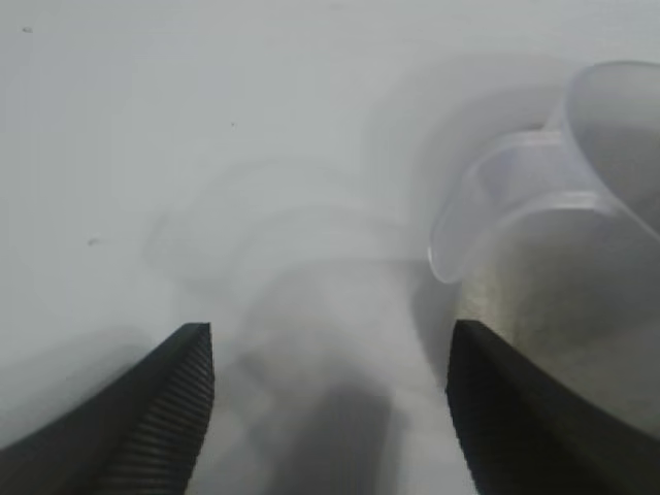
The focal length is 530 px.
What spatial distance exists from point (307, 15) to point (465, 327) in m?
0.222

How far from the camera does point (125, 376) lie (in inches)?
3.67

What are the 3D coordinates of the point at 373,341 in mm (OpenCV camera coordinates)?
(12, 34, 166)

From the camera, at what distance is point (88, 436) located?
7.5 cm

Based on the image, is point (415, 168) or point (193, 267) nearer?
point (193, 267)

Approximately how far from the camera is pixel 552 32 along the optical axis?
324 millimetres

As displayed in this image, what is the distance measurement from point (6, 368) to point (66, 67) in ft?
0.435

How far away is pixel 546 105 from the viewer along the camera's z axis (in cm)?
27.1

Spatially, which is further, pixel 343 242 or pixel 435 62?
pixel 435 62

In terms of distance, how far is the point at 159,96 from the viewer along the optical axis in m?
0.220

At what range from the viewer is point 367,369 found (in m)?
0.159

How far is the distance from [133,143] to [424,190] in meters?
0.113

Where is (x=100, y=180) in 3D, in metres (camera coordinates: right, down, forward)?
(-0.082, -0.018, 0.186)

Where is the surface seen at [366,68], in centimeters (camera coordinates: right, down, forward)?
(1.5, -8.1, 26.3)

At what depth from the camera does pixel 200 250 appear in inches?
6.90

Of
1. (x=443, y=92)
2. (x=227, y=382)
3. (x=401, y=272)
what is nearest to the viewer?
(x=227, y=382)

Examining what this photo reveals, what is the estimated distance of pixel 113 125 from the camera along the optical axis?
8.04 inches

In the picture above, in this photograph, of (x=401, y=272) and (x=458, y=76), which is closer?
(x=401, y=272)

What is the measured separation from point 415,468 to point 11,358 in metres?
0.111

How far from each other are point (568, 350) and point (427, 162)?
0.316 feet

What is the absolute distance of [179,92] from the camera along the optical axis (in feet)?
0.735

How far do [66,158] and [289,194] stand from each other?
7.9 centimetres

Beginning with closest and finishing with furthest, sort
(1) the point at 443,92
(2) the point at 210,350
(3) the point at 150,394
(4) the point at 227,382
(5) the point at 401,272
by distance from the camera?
1. (3) the point at 150,394
2. (2) the point at 210,350
3. (4) the point at 227,382
4. (5) the point at 401,272
5. (1) the point at 443,92
